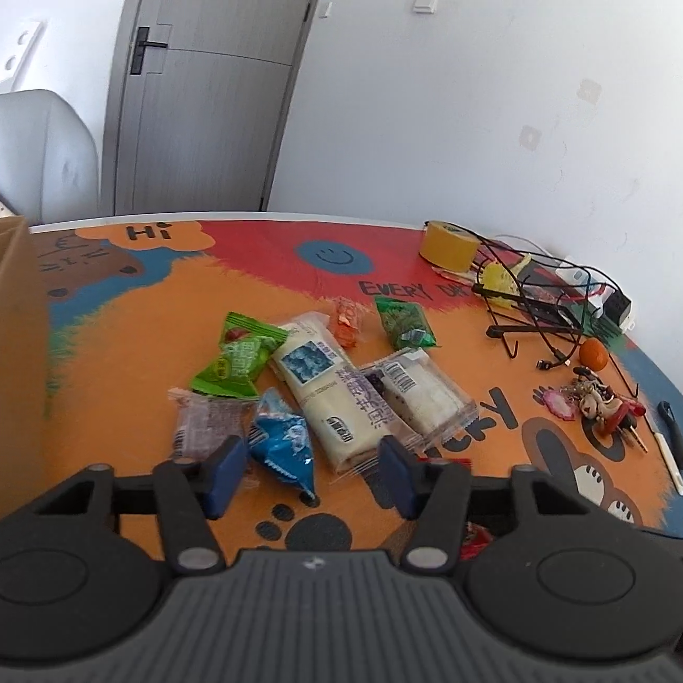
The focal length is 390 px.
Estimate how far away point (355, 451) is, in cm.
21.0
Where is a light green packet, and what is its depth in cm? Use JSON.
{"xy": [240, 356], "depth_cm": 24.0}
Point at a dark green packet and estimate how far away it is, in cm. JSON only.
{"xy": [405, 328], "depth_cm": 32.2}
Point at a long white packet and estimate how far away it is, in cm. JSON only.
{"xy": [319, 389], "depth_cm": 23.7}
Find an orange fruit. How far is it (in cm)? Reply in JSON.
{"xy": [594, 351], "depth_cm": 39.5}
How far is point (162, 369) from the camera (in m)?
0.252
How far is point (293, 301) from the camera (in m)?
0.356
